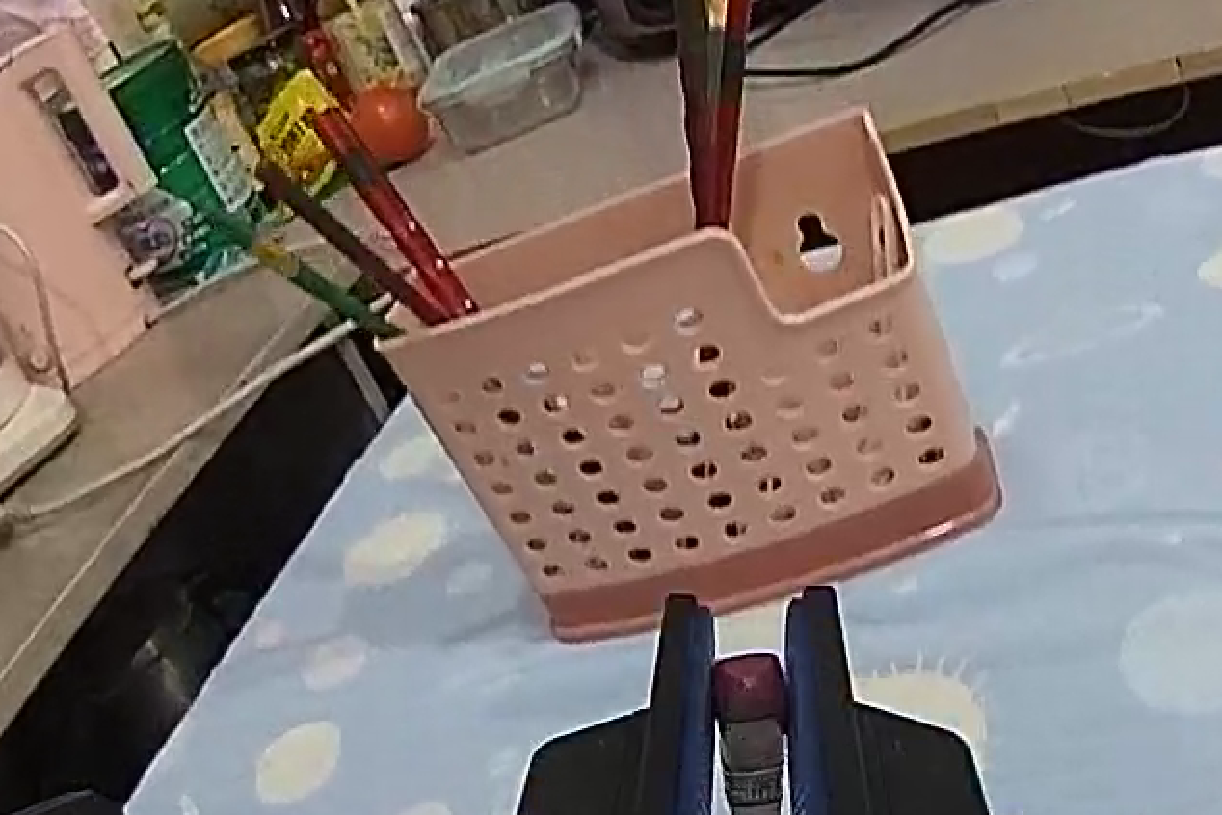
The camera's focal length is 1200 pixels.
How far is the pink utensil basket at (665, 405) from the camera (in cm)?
43.4
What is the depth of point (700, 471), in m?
0.421
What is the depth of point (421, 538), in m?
0.574
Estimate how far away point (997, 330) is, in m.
0.535
